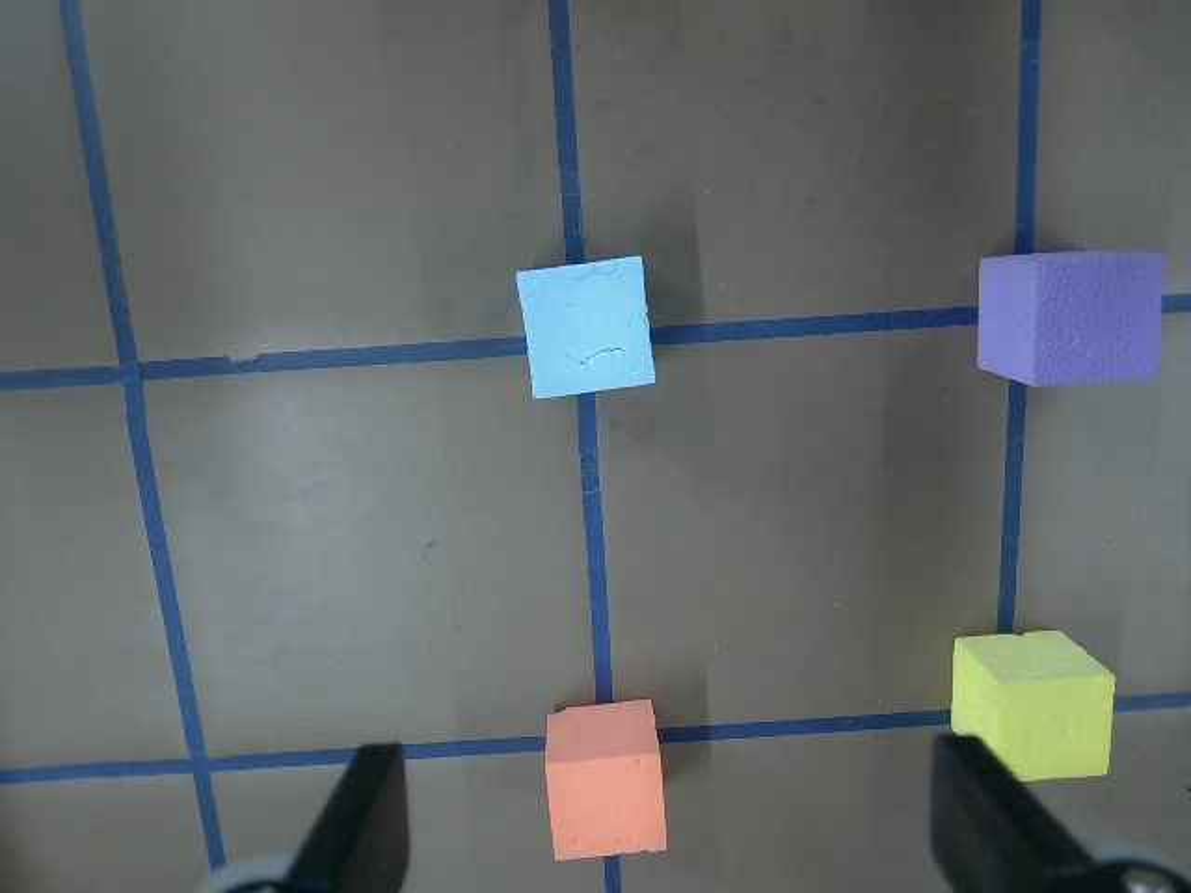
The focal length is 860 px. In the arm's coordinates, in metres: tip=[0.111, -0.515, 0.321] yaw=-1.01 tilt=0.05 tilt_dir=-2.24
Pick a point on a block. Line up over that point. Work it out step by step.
Block: pixel (1031, 693)
Where the gripper would land: (614, 463)
Gap right in the image ≈ 0.210 m
Gap up in the image ≈ -0.118 m
Image right, in the arm's axes = (cos(yaw), sin(yaw)) = (cos(-1.01), sin(-1.01)) = (0.532, -0.847)
Image up, in the arm's axes = (-sin(yaw), cos(yaw)) = (0.847, 0.532)
Move = gap right × image right + gap up × image up = 0.210 × (0.532, -0.847) + (-0.118) × (0.847, 0.532) = (0.012, -0.241) m
Goal = tip + move = (0.111, -0.515) + (0.012, -0.241) = (0.123, -0.756) m
Length of the move = √(0.012² + (-0.241)²) = 0.241 m
Lined up before moving (within 0.02 m)? 0.241 ≥ 0.02, so no
